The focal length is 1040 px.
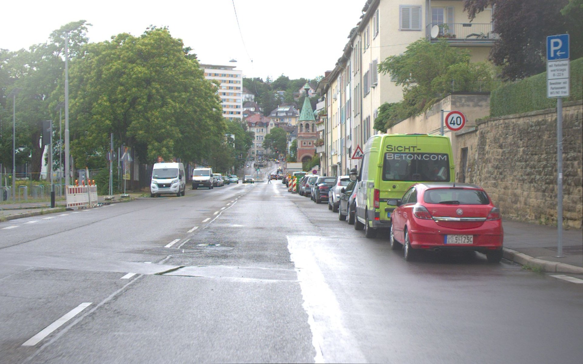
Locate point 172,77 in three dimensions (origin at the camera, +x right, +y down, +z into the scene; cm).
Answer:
(-900, -765, 7968)

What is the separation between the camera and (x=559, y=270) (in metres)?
16.6

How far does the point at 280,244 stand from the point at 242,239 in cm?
138

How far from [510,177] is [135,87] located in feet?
157

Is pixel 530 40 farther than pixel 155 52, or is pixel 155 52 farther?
pixel 155 52

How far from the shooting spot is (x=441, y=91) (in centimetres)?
4525

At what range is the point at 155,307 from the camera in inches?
450

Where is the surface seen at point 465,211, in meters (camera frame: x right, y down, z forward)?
(3.02, 0.57, 17.85)

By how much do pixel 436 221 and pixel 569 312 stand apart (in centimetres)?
705

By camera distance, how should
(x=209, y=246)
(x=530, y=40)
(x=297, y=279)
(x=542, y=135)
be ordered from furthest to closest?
(x=530, y=40) → (x=542, y=135) → (x=209, y=246) → (x=297, y=279)

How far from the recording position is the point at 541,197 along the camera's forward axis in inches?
1137

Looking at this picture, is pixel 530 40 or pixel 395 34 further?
pixel 395 34

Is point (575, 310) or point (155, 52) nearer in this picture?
point (575, 310)

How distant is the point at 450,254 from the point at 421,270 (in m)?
1.51

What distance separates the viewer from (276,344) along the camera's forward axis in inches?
360

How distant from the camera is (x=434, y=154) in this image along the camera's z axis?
23.7 metres

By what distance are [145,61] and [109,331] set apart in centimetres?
6970

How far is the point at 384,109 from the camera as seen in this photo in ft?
233

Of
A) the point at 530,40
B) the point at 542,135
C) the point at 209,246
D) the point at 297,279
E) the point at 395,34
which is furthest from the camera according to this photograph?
the point at 395,34

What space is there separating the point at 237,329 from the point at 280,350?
1.15 metres

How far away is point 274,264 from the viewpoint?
673 inches

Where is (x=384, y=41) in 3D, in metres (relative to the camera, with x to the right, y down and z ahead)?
(6.50, -9.32, 71.18)

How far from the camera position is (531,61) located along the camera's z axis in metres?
33.7
